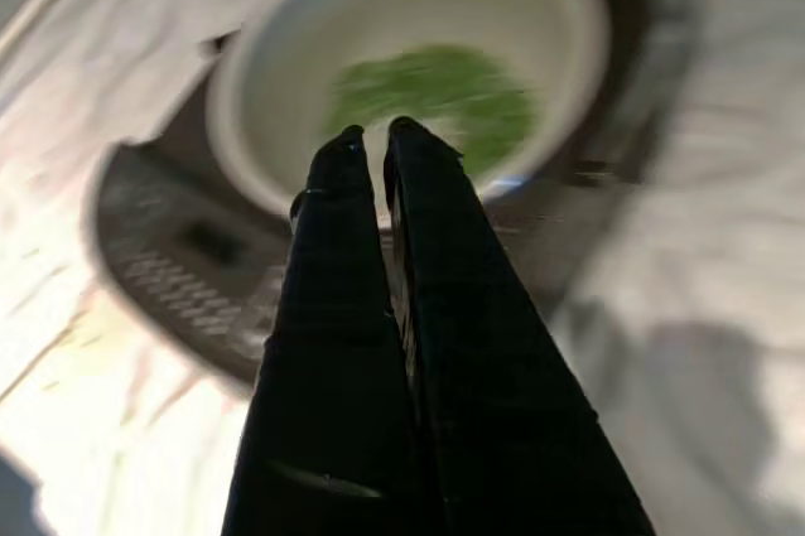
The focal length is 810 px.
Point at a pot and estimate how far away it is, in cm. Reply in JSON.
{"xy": [398, 47], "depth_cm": 58.0}
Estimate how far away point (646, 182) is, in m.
0.54
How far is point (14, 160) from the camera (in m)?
0.81
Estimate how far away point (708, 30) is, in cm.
57.0
